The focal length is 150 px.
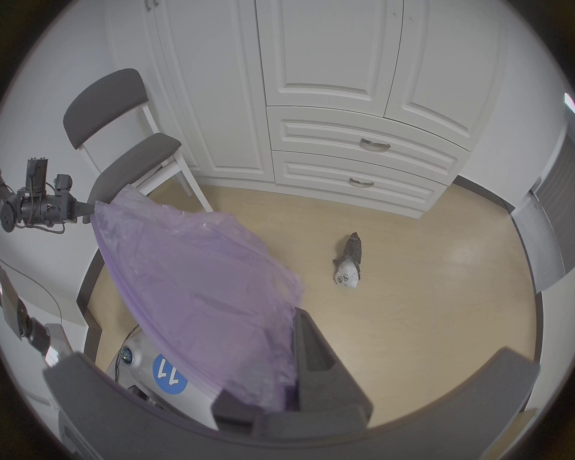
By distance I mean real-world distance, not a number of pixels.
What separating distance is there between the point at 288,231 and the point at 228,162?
45.7 centimetres

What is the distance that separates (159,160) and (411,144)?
82.0 cm

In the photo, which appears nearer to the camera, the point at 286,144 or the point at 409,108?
the point at 409,108

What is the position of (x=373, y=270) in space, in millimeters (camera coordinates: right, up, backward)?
(354, -161, -572)

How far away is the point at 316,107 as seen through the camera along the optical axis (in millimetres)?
426

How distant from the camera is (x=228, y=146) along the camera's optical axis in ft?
2.068

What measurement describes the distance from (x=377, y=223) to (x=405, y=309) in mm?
411

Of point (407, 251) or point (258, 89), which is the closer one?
point (258, 89)

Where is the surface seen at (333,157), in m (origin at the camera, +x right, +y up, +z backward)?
(0.185, 0.290, -0.565)

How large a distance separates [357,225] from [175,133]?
101.8 cm

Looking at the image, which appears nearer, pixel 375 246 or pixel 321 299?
pixel 321 299

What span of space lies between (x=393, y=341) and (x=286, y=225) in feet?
2.116

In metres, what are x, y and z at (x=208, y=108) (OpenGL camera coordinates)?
(-0.315, 0.492, -0.483)

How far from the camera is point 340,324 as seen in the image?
47.3cm

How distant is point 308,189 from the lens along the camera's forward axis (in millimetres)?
752

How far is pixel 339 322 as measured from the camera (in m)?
0.477

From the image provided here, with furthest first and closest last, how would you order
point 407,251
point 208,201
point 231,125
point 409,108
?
point 208,201 → point 407,251 → point 231,125 → point 409,108

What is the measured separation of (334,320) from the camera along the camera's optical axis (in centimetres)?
48.2

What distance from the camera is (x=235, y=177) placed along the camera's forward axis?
0.791 metres

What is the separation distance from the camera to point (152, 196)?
921 mm

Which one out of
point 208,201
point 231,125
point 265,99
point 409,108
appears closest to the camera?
point 409,108

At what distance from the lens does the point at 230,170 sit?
756 millimetres

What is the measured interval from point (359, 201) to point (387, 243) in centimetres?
24.0
